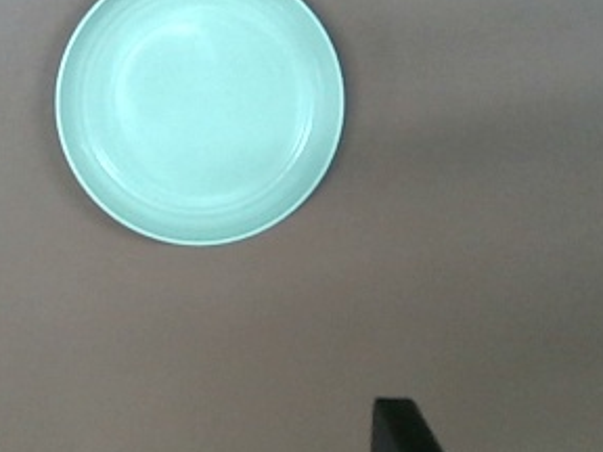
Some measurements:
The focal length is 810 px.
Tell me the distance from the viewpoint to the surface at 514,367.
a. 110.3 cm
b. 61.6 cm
b
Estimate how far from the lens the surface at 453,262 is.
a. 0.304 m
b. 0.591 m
b
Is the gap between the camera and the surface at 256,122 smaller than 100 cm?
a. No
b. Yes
b
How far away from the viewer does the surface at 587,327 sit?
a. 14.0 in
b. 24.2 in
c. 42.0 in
b
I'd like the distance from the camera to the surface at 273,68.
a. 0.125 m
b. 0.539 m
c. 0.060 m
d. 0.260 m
b
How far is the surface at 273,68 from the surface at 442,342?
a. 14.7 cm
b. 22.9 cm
b
